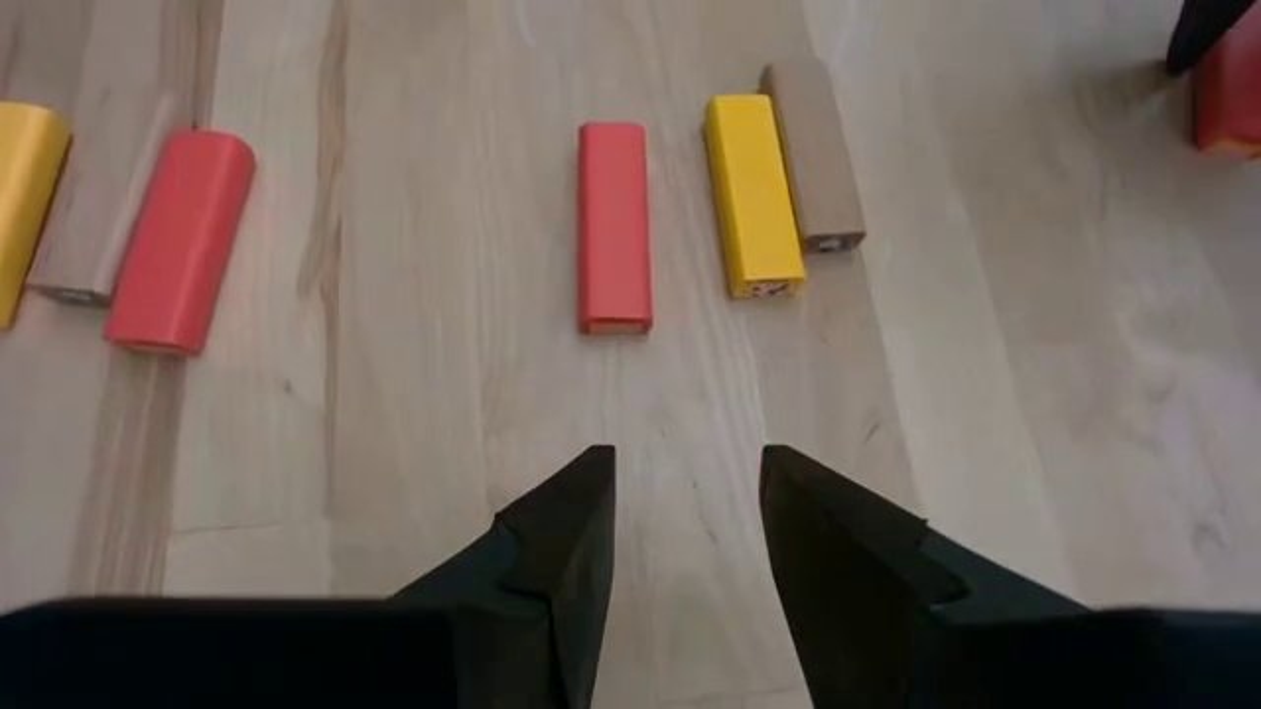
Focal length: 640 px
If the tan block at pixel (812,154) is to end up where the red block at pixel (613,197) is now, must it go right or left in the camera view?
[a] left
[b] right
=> a
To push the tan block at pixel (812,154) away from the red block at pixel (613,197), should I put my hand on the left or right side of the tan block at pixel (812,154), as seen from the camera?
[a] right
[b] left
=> b
